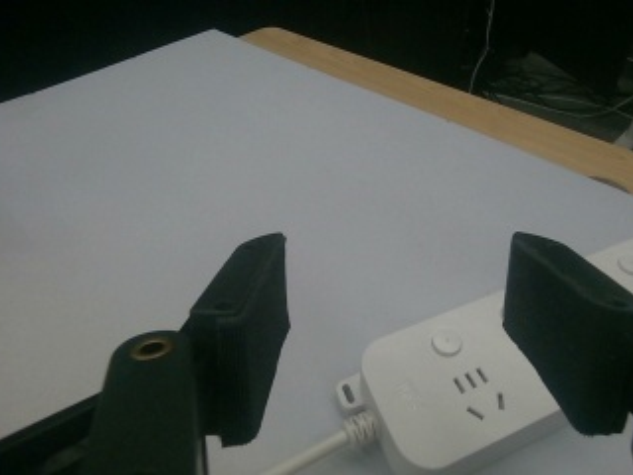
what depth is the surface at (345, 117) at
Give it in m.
I'd say 0.424 m.
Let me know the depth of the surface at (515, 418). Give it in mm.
Maybe 181 mm.
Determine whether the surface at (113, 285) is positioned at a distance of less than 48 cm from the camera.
Yep
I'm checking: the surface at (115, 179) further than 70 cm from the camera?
Nope
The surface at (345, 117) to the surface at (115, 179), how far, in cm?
That's roughly 21.6 cm.
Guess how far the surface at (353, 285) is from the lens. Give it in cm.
28.0 cm, roughly.
